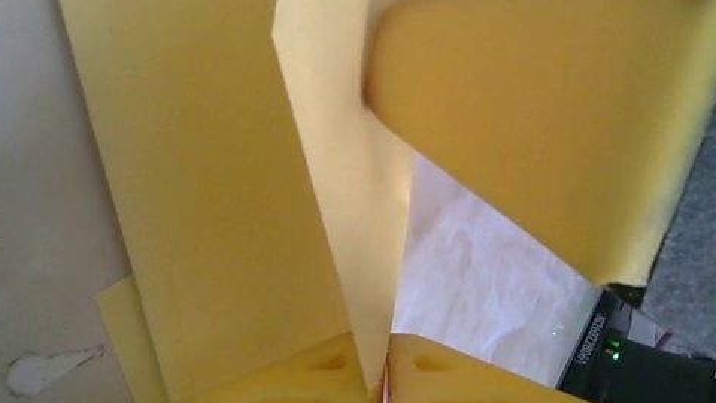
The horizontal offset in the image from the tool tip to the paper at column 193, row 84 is 25 millimeters left.
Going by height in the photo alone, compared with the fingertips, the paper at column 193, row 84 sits higher.
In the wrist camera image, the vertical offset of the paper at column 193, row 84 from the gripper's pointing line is 46 millimeters up.
